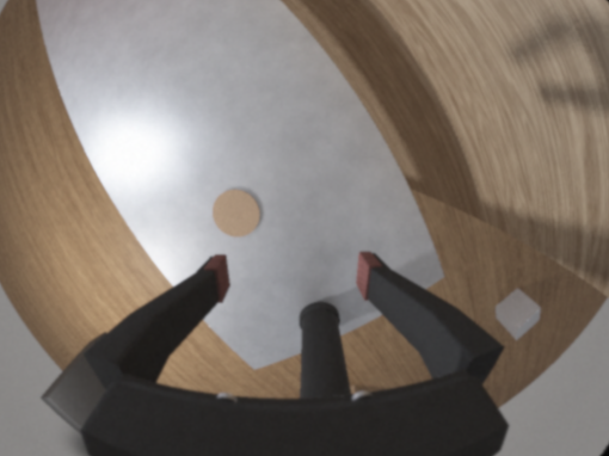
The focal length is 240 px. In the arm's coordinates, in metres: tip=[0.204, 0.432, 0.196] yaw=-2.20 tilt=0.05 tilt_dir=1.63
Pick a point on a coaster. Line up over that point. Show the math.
Coaster: at (235, 213)
Spot straight below the gripper: (298, 192)
Offset right in the picture ≈ -0.116 m
Offset up in the picture ≈ -0.036 m
Picture right, in the arm's axes = (cos(yaw), sin(yaw)) = (cos(-2.20), sin(-2.20)) = (-0.589, -0.808)
Picture up, in the arm's axes = (-sin(yaw), cos(yaw)) = (0.808, -0.589)
Move = offset right · picture right + offset up · picture up = -0.116 · (-0.589, -0.808) + (-0.036) · (0.808, -0.589) = (0.039, 0.115) m
New position = tip + move = (0.204, 0.432) + (0.039, 0.115) = (0.243, 0.547) m
Distance to move = √(0.039² + 0.115²) = 0.121 m
Lined up already (within 0.02 m)? 0.121 ≥ 0.02, so no
